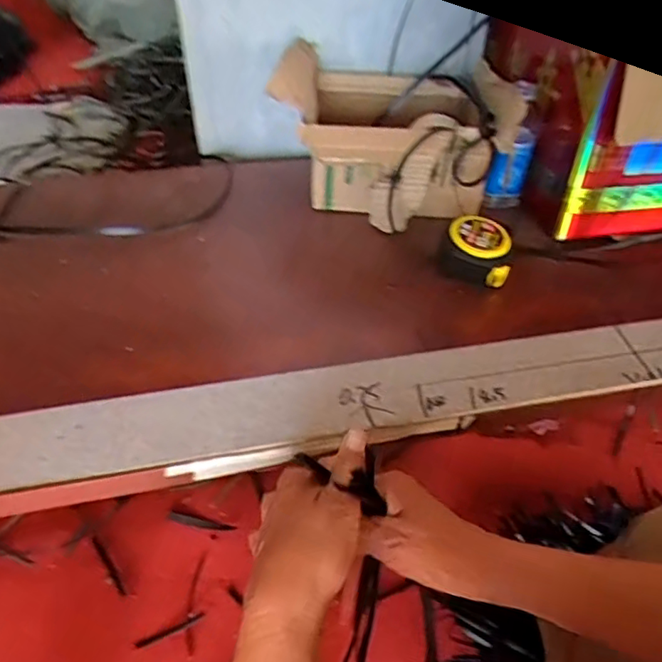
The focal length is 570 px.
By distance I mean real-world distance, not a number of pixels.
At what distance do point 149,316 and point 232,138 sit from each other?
396 millimetres

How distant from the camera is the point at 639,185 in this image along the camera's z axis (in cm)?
70.7

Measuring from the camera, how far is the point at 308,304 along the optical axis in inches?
24.35

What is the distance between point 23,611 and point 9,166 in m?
1.381

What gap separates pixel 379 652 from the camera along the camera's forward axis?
78.7 cm

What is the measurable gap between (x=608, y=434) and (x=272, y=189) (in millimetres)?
692

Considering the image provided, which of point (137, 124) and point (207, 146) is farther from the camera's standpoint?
point (137, 124)

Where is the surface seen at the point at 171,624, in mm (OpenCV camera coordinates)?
(-229, 420, 816)

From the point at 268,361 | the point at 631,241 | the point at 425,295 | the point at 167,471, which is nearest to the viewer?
the point at 167,471

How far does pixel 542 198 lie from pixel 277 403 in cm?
50.7

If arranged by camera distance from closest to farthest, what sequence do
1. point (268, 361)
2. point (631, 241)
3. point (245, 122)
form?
1. point (268, 361)
2. point (631, 241)
3. point (245, 122)

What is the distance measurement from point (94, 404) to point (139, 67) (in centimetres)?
212.1

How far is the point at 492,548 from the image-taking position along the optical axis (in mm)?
369

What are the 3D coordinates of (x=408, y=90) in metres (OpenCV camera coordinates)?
(0.111, -0.344, 0.816)

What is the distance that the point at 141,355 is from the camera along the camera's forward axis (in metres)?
0.584

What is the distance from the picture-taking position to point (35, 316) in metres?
0.616

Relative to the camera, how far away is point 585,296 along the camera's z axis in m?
0.660

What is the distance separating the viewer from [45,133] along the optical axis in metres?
2.012

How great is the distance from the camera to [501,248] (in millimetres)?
639

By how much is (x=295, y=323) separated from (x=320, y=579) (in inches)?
13.05

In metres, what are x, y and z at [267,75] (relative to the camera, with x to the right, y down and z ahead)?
(-0.088, -0.353, 0.789)

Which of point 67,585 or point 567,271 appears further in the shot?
point 67,585

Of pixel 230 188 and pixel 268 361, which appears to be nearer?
pixel 268 361
